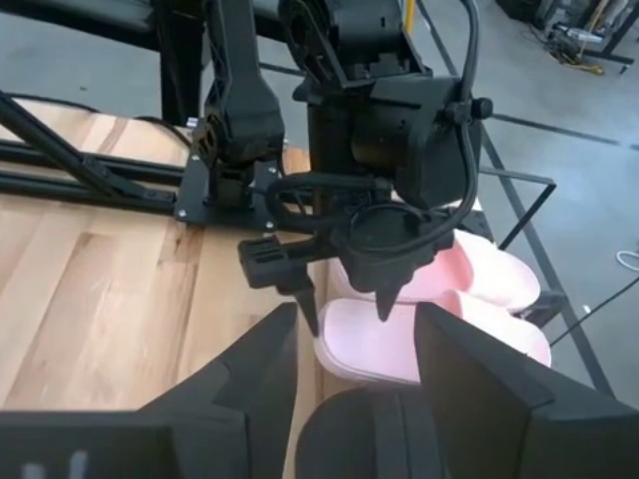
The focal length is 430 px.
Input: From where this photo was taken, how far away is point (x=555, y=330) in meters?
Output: 1.727 m.
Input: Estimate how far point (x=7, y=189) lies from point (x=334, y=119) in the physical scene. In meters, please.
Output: 0.434 m.
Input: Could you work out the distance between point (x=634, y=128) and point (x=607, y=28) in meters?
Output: 1.331 m.
